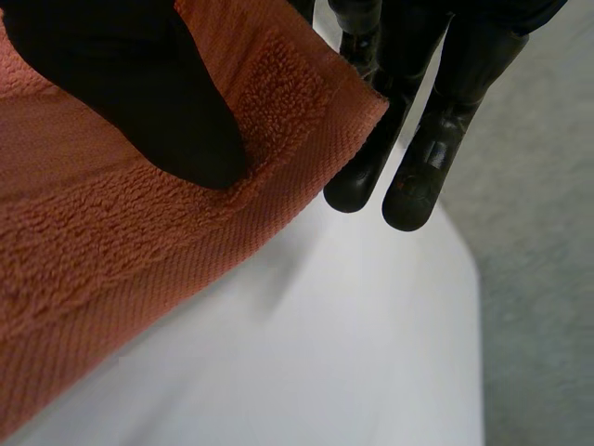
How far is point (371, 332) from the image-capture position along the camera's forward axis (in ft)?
0.813

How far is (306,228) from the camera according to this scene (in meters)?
0.237

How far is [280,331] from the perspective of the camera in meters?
0.185

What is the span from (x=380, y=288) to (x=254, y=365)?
143mm

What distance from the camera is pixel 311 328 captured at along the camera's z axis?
0.203 meters

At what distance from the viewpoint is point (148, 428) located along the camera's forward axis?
0.123 meters

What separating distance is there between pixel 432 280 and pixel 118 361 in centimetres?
32.7

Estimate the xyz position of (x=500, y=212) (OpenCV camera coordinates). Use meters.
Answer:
(0.287, -0.011, 0.505)

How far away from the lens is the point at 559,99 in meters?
0.426

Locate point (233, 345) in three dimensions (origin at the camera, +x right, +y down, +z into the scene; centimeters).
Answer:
(-2.7, 5.5, 16.1)

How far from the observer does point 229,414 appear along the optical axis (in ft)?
0.483

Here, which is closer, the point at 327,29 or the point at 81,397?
the point at 81,397

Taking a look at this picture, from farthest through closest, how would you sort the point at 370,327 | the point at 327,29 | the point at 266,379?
1. the point at 327,29
2. the point at 370,327
3. the point at 266,379

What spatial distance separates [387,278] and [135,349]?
0.214 metres

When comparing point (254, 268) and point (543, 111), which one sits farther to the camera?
point (543, 111)

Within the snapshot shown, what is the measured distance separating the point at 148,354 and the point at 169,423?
25 mm

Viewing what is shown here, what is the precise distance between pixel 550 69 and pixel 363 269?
0.355 metres

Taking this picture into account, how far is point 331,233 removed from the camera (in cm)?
25.9

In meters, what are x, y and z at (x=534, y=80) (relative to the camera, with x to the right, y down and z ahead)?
(0.285, -0.165, 0.429)

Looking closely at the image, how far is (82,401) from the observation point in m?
0.112

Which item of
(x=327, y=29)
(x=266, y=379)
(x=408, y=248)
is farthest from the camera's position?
(x=327, y=29)

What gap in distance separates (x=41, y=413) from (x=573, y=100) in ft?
1.782

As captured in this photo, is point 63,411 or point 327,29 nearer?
point 63,411
